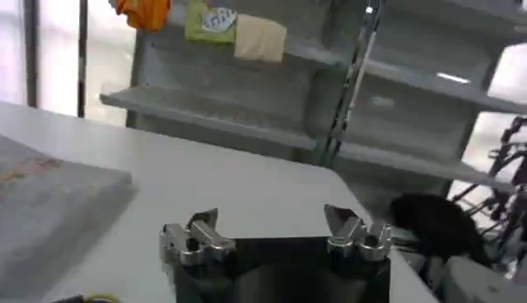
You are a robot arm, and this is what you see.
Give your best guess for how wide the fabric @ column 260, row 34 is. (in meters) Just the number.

0.184

